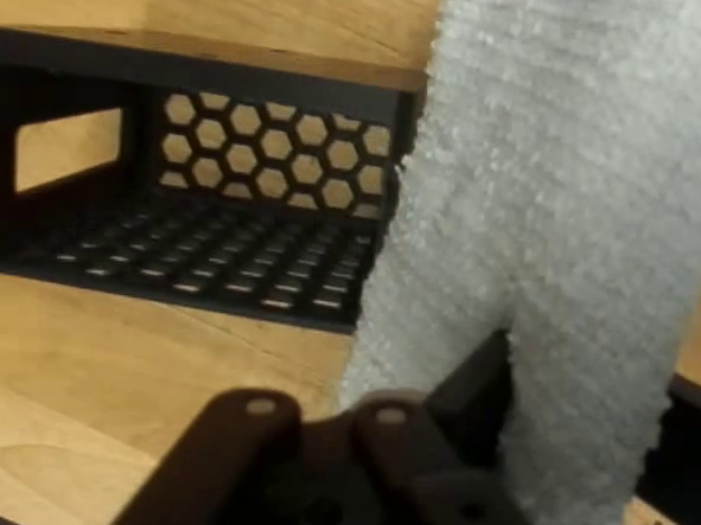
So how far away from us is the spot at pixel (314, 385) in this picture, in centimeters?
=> 42.5
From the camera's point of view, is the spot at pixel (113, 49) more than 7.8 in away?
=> yes
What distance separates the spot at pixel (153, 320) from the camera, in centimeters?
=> 42.9
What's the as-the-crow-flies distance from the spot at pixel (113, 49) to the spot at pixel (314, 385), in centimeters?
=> 20.9
